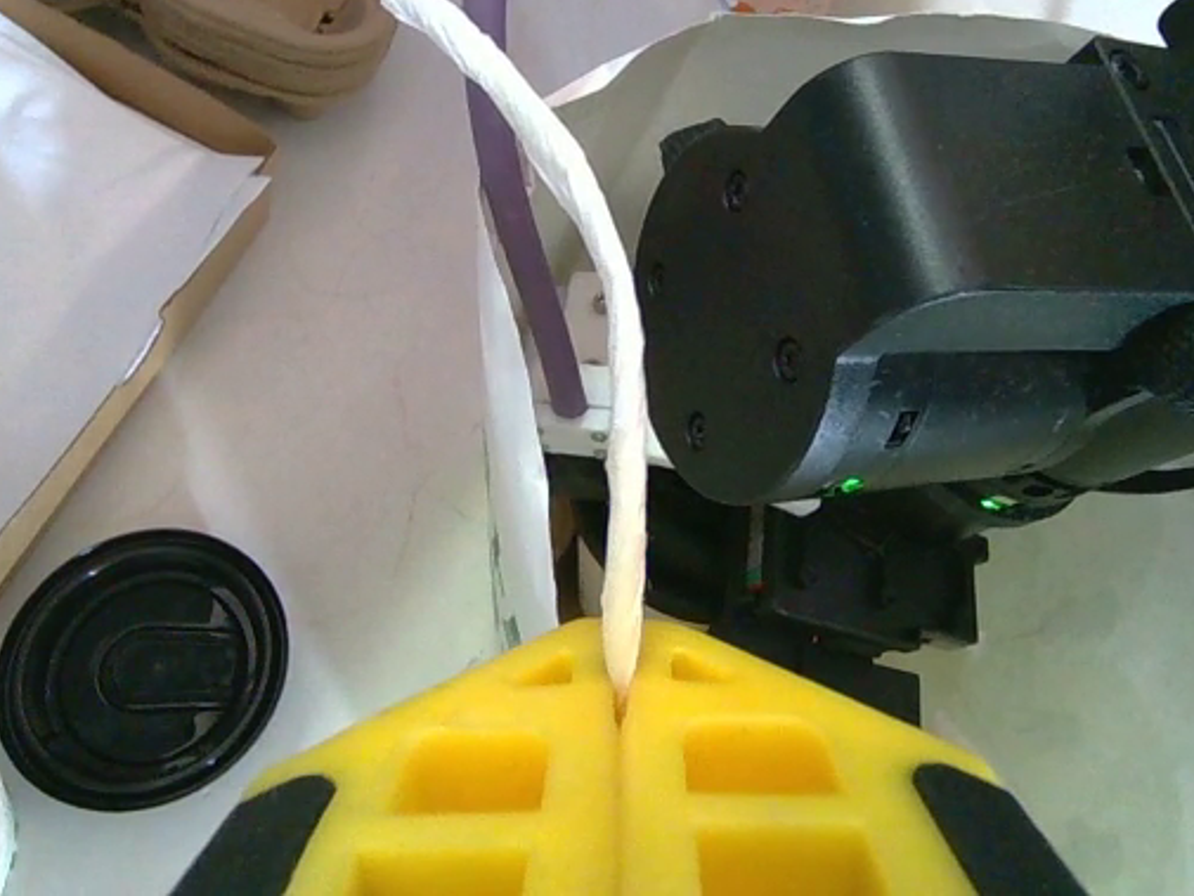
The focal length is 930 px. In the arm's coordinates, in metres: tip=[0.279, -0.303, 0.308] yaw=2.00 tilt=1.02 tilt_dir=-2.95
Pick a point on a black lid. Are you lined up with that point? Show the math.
Black lid: at (140, 667)
Spot straight below the gripper: (328, 811)
Error right in the picture ≈ -0.071 m
Error up in the picture ≈ 0.042 m
Picture right, in the arm's axes = (cos(yaw), sin(yaw)) = (cos(2.00), sin(2.00)) = (-0.416, 0.909)
Picture up, in the arm's axes = (-sin(yaw), cos(yaw)) = (-0.909, -0.416)
Move = error right · picture right + error up · picture up = -0.071 · (-0.416, 0.909) + 0.042 · (-0.909, -0.416) = (-0.009, -0.082) m
Target = tip + move = (0.279, -0.303) + (-0.009, -0.082) = (0.270, -0.385) m
Distance to move = √((-0.009)² + (-0.082)²) = 0.082 m
Lined up (within 0.02 m)? 0.082 ≥ 0.02, so no
